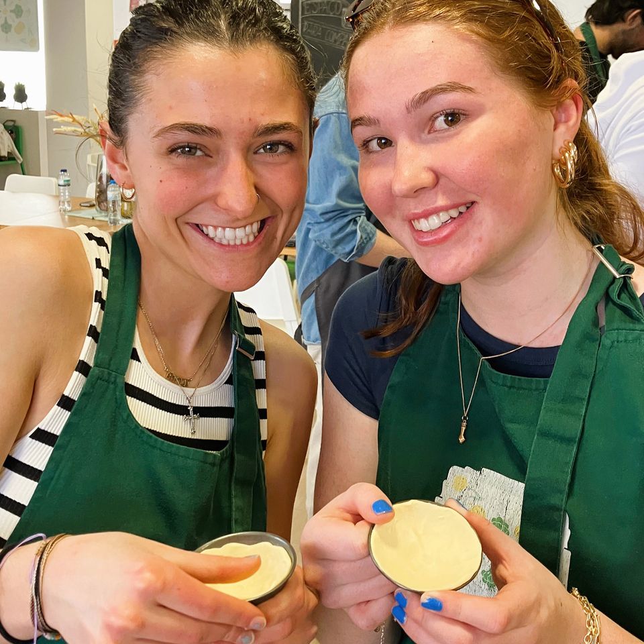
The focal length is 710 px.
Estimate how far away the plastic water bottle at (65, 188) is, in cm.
464.5
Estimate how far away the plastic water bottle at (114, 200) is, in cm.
425.8
